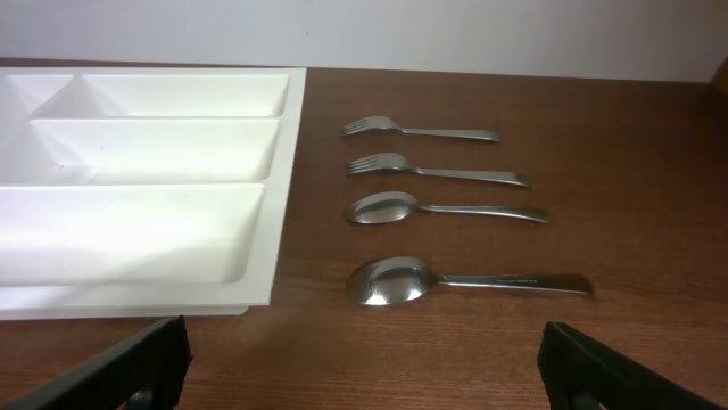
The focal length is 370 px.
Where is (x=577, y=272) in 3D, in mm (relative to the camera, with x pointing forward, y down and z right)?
(294, 55, 174)

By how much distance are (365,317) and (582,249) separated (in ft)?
0.644

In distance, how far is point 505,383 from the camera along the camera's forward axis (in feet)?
0.752

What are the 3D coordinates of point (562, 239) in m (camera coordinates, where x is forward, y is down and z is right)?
(0.320, 0.032, 0.176)

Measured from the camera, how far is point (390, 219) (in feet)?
1.083

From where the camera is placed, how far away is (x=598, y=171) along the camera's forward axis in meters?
0.396

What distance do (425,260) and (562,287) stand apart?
105 millimetres

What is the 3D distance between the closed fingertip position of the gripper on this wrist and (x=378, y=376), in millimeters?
156

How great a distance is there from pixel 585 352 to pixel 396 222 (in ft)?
0.850

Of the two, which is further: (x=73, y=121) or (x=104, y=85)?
(x=104, y=85)

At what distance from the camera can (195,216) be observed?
1.006 ft

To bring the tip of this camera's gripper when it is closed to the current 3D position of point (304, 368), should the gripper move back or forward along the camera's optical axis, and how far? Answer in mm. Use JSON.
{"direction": "forward", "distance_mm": 140}

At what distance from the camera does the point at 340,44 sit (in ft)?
1.853

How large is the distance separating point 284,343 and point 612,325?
0.230 metres

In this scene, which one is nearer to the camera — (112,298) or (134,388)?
(134,388)

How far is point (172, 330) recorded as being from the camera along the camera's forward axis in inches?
3.48

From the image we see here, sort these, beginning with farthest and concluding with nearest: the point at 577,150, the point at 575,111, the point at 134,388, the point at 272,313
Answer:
the point at 575,111 > the point at 577,150 > the point at 272,313 > the point at 134,388

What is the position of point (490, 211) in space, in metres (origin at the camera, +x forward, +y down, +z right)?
(0.344, 0.007, 0.121)

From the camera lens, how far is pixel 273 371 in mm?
233

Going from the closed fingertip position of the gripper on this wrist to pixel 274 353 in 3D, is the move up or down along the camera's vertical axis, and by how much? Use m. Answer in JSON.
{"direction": "down", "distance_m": 0.064}

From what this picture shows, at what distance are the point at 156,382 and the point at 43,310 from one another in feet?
0.626

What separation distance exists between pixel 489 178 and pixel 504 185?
0.016m

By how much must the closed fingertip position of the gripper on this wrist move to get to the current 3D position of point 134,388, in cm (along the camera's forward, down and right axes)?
(-2.0, 0.3, -4.6)

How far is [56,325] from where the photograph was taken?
255mm

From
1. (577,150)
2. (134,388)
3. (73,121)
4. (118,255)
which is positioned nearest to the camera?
(134,388)

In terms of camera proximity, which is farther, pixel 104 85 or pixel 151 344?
pixel 104 85

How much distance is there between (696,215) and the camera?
34.6cm
